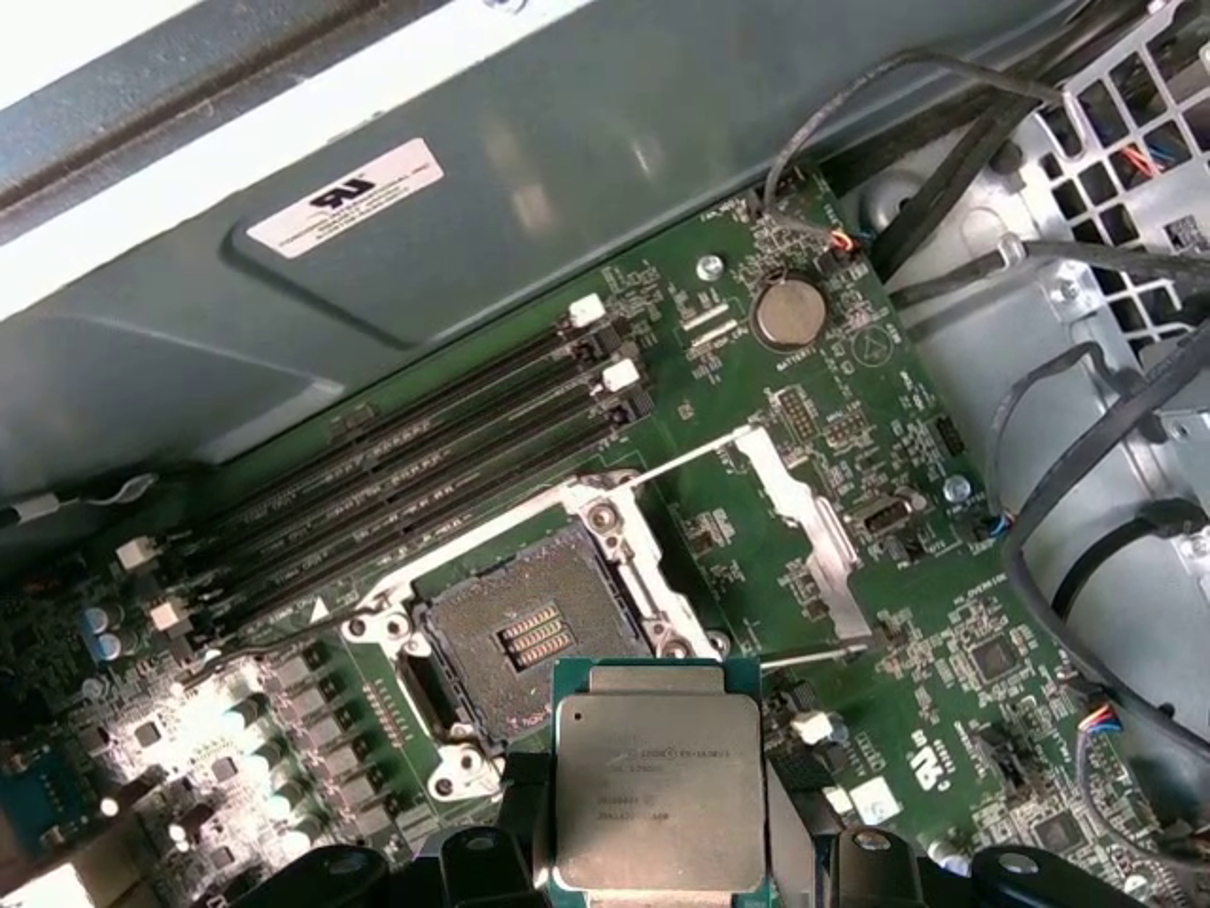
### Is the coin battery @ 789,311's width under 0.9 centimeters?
Nope

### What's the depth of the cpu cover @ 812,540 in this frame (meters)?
0.226 meters

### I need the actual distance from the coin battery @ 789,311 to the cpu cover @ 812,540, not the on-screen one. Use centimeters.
6.9 centimeters

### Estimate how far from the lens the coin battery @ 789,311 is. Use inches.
8.7 inches

